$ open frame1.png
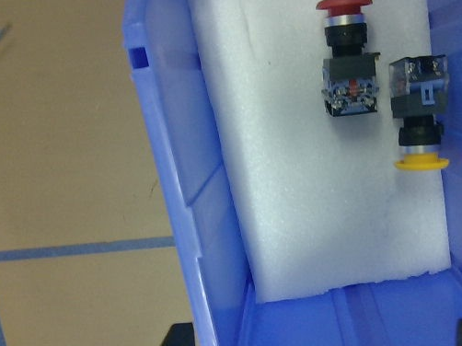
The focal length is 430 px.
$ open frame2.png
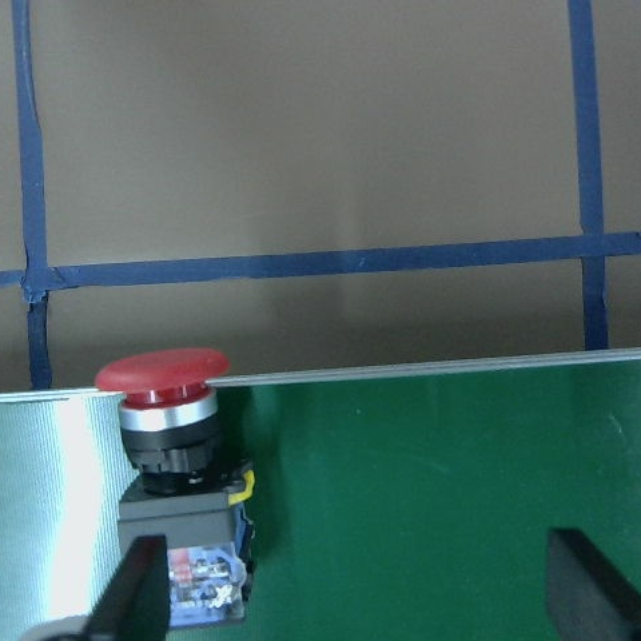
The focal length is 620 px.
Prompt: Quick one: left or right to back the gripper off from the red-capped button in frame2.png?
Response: right

